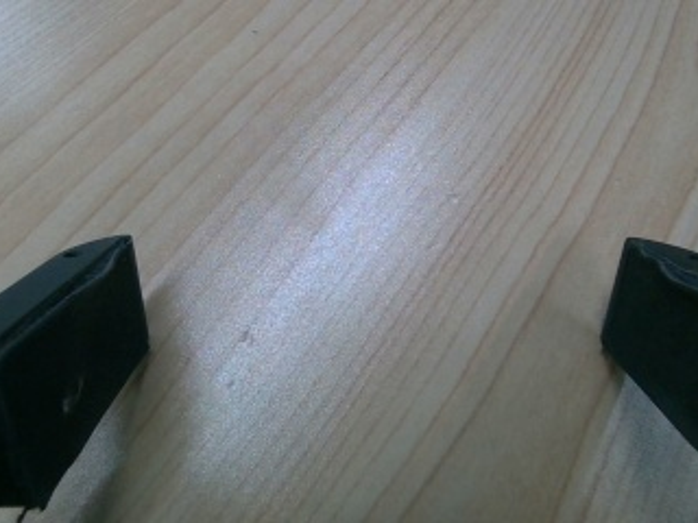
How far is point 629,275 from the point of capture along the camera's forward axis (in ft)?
0.26

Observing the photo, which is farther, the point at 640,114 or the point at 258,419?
the point at 640,114

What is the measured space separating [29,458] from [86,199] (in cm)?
6.6

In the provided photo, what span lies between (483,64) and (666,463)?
101 millimetres

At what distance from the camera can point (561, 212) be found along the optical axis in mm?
109

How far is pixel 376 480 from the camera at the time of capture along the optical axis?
0.09 metres

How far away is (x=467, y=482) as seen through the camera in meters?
0.09

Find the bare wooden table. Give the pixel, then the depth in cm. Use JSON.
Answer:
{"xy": [371, 197], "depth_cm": 11.0}

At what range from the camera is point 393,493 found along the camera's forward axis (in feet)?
0.28

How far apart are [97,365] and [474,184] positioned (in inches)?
3.38

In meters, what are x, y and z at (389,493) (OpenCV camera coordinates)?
(0.007, 0.042, 0.086)

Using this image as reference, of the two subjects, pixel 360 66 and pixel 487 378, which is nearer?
pixel 487 378

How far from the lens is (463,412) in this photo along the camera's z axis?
0.09 metres

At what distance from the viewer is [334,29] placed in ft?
0.43

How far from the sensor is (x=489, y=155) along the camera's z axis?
4.52 inches

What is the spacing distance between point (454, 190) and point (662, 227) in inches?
1.88

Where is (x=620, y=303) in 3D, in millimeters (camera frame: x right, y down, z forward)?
(48, 7, 83)
